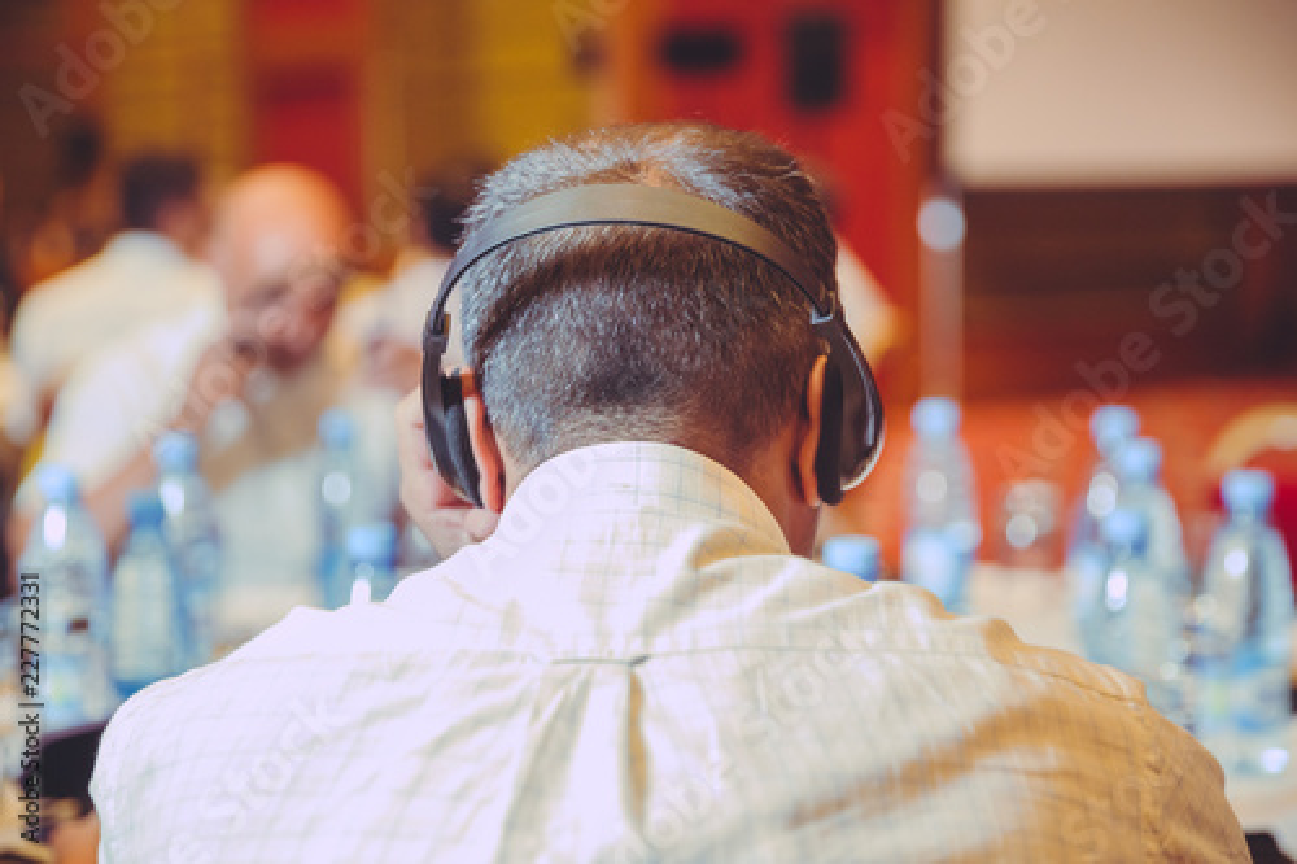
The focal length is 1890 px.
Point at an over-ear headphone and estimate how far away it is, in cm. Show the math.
Pixel: (688, 216)
Edges: (439, 294), (865, 361)
Apparent size = √((865 - 439)² + (361 - 294)²) = 431 px
Real size ≈ 20.3 cm
Depth = focal length × real size / apparent size = 1890 × 20.3 / 431 = 89.0 cm
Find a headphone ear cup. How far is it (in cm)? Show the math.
Pixel: (831, 437)
Edges: (828, 502), (831, 356)
Apparent size = √((831 - 828)² + (502 - 356)²) = 146 px
Real size ≈ 7.0 cm
Depth = focal length × real size / apparent size = 1890 × 7.0 / 146 = 90.6 cm
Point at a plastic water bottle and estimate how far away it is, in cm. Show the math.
Pixel: (68, 603)
Edges: (58, 465), (79, 725)
Apparent size = √((79 - 58)² + (725 - 465)²) = 261 px
Real size ≈ 20.0 cm
Depth = focal length × real size / apparent size = 1890 × 20.0 / 261 = 144.8 cm
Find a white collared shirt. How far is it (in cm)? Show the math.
Pixel: (652, 709)
Edges: (123, 709), (1220, 771)
Apparent size = √((1220 - 123)² + (771 - 709)²) = 1099 px
Real size ≈ 44.5 cm
Depth = focal length × real size / apparent size = 1890 × 44.5 / 1099 = 76.5 cm
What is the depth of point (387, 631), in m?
0.793
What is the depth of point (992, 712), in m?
0.761
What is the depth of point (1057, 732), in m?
0.767
